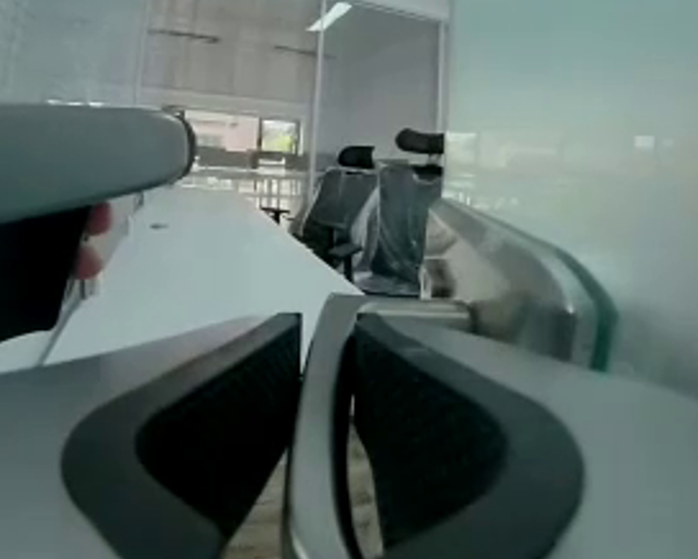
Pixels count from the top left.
1. Looking at this photo, what's the depth of the spot at pixel [250, 103]?
A) 5.45 meters
B) 2.83 meters
C) 1.47 meters
D) 0.76 meters
B)
2. Find the depth of the spot at pixel [252, 250].
A) 2.65 meters
B) 0.90 meters
C) 1.85 meters
D) 1.29 meters
D)
3. Could you figure out which of the spot at pixel [242, 175] and the spot at pixel [34, 52] is farther away?
A) the spot at pixel [34, 52]
B) the spot at pixel [242, 175]
B)
